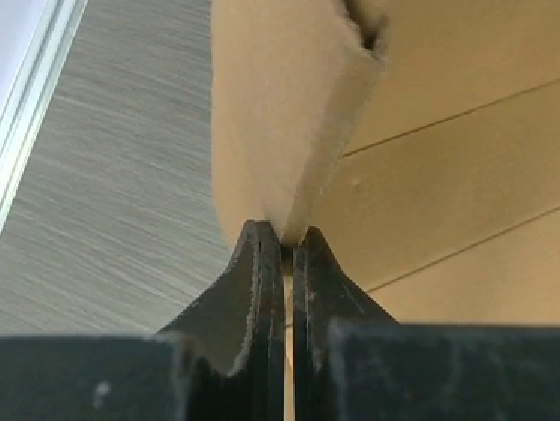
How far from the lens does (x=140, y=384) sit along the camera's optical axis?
0.033 meters

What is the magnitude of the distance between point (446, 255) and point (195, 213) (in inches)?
7.81

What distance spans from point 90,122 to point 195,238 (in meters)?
0.117

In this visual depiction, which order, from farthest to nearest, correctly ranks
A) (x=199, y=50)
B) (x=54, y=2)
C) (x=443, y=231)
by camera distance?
1. (x=54, y=2)
2. (x=199, y=50)
3. (x=443, y=231)

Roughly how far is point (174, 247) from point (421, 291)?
204mm

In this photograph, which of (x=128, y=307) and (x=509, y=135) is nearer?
(x=509, y=135)

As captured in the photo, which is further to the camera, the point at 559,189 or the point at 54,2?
the point at 54,2

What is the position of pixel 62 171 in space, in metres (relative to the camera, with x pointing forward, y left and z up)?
(0.425, 0.156, 0.028)

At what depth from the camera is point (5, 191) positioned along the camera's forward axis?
45.2 centimetres

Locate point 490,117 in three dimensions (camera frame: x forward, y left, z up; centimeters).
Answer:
(25.4, -9.3, 4.1)

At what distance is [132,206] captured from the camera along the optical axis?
0.411 metres

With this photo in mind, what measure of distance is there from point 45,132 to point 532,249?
0.339 m

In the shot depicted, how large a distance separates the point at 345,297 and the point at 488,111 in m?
0.188

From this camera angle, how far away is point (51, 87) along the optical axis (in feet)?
1.429

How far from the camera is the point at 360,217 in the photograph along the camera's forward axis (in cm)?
23.8

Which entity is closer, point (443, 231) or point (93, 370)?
point (93, 370)

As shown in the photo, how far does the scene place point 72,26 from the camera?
43.8cm

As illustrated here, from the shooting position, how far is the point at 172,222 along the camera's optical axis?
1.321 feet

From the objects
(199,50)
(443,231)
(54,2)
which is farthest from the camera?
(54,2)

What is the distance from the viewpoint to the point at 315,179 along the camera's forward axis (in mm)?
112

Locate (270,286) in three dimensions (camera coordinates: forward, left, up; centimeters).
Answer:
(10.1, 0.2, -1.3)

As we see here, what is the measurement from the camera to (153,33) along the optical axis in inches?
16.32

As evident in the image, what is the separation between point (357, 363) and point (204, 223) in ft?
1.203
